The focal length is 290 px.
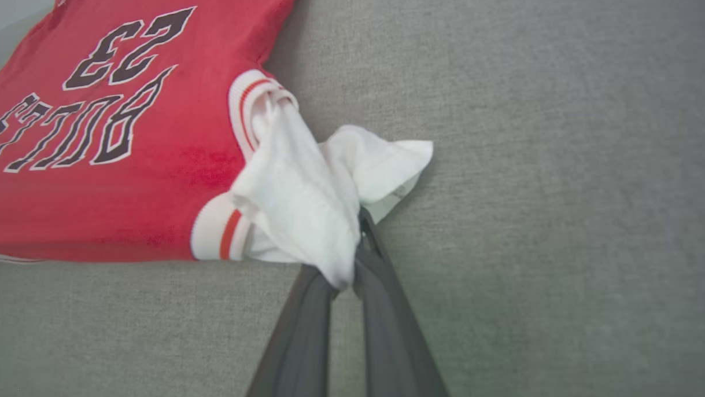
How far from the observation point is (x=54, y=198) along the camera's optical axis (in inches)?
5.54

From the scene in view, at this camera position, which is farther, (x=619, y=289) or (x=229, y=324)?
(x=229, y=324)

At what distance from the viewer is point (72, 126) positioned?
0.172 m

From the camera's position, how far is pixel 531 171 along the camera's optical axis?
120 millimetres

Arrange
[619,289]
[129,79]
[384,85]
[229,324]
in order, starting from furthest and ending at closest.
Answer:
[129,79] → [384,85] → [229,324] → [619,289]

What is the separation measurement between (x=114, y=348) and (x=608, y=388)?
7.98 inches

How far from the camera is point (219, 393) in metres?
0.113

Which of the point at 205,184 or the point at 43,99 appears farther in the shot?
the point at 43,99

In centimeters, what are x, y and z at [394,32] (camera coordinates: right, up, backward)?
(2.4, 9.4, -15.9)

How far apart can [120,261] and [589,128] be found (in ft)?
0.756

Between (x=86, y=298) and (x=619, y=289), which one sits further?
(x=86, y=298)

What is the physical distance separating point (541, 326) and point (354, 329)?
6.8 centimetres

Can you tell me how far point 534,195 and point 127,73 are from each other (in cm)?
25.2

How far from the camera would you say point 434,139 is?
13.2cm

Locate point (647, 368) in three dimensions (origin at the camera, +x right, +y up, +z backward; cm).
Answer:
(9.7, -5.6, -8.8)

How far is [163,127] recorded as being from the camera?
144mm

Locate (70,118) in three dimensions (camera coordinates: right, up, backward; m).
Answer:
(-0.190, 0.054, -0.177)

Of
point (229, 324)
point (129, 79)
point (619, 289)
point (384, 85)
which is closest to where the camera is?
point (619, 289)

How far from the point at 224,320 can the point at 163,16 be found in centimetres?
22.7

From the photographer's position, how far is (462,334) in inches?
4.14

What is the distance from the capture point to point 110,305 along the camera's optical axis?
135mm

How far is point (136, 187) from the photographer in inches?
5.27

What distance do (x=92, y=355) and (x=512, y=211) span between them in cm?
20.6
